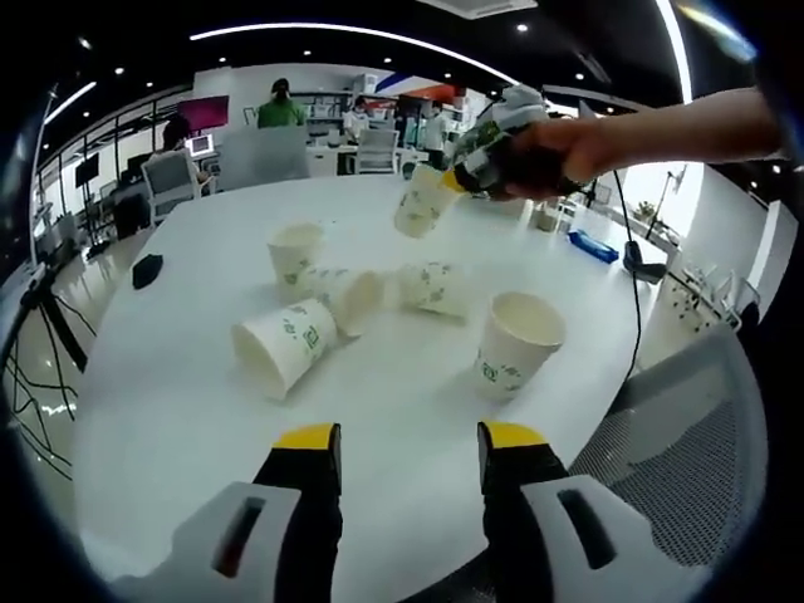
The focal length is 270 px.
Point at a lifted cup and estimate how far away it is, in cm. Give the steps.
Location: (423, 204)
Edge pixels: (405, 193), (445, 211)
Size in the image = sqrt((445 - 405)**2 + (211 - 193)**2) = 44 px
Actual size ~ 5.5 cm
Depth = focal length * actual size / size in the image = 270 * 5.5 / 44 = 33.8 cm
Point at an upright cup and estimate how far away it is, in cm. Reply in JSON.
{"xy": [513, 342], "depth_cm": 18.0}
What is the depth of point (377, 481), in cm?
16.6
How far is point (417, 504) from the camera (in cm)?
15.4
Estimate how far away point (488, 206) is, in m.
0.853
